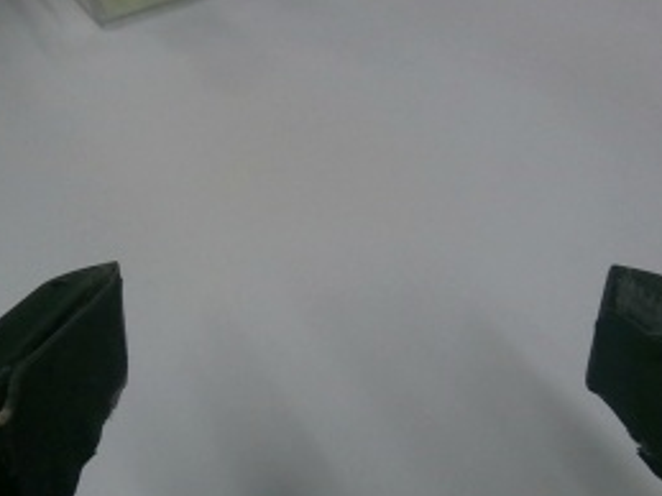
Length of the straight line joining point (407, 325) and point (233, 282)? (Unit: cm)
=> Approx. 6.8 centimetres
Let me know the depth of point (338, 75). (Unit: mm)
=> Approx. 309 millimetres
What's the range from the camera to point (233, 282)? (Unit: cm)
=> Approx. 21.3 centimetres
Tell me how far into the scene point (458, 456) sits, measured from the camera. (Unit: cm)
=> Approx. 16.6 centimetres
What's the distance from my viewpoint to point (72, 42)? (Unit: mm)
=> Approx. 347 millimetres
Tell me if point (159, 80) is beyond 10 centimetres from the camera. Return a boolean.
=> True
